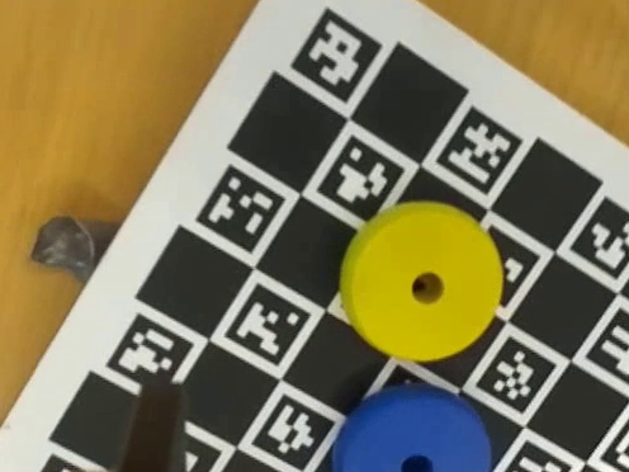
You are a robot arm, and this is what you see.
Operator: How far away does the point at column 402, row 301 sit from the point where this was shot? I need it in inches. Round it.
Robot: The camera is 8 in from the point at column 402, row 301.
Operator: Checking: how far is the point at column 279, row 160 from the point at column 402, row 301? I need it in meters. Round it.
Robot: Close to 0.04 m.
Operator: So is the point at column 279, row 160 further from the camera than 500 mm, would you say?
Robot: no
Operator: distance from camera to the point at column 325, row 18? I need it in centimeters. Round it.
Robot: It's 21 cm away.
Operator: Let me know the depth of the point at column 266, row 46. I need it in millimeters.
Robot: I'd estimate 205 mm.
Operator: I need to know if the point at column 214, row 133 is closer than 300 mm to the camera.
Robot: yes
